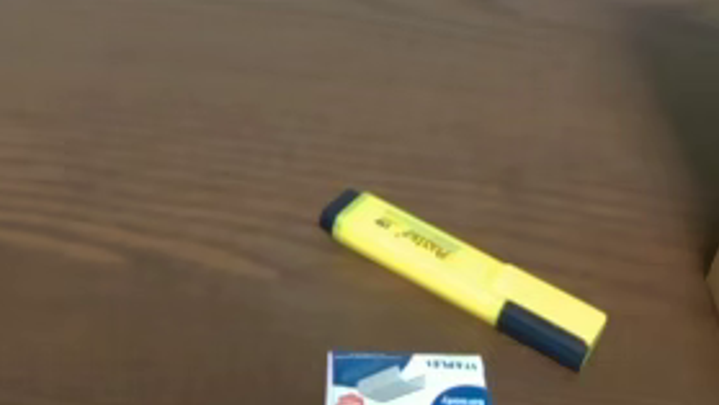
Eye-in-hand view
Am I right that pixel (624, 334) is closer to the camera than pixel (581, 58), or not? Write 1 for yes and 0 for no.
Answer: 1
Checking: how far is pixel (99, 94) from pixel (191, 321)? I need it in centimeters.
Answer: That's roughly 16.2 cm.
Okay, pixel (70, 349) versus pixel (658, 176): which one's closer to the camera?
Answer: It's pixel (70, 349).
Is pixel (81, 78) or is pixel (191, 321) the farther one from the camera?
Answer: Pixel (81, 78) is deeper.
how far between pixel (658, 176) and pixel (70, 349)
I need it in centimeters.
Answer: roughly 26.9 cm
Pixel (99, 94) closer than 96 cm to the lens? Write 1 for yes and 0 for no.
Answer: 1
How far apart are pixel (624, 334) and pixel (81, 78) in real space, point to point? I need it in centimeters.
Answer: Looks like 29.0 cm.
